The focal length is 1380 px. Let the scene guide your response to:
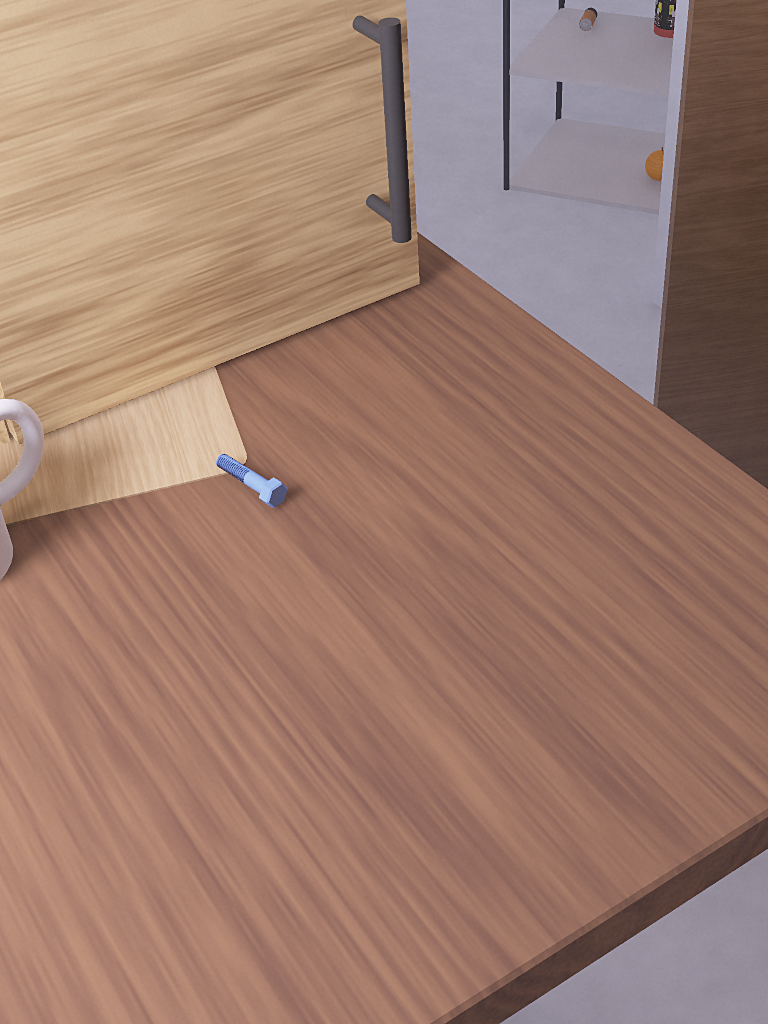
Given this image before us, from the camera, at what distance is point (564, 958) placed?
0.51m

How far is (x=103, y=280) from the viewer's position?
0.71 metres

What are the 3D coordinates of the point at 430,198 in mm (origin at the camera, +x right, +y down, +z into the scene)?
(91, -613, 2697)

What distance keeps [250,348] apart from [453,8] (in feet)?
9.39

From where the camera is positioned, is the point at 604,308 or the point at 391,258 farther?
the point at 604,308

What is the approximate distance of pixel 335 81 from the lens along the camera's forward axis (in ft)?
2.36

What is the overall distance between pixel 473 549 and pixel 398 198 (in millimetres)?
206

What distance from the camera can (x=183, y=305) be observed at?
2.437ft

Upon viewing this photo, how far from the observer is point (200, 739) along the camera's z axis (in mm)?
581

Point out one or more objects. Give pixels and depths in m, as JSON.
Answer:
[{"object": "bolt", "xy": [254, 480], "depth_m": 0.689}]

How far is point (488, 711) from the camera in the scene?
1.913 ft

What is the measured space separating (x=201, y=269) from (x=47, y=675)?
24.3 centimetres

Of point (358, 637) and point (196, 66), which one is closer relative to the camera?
point (358, 637)

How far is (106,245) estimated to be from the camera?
0.70m

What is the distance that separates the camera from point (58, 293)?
27.43 inches

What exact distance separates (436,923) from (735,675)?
174 millimetres

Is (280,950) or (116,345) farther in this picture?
(116,345)

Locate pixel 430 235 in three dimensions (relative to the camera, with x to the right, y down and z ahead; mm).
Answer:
(87, -520, 2592)
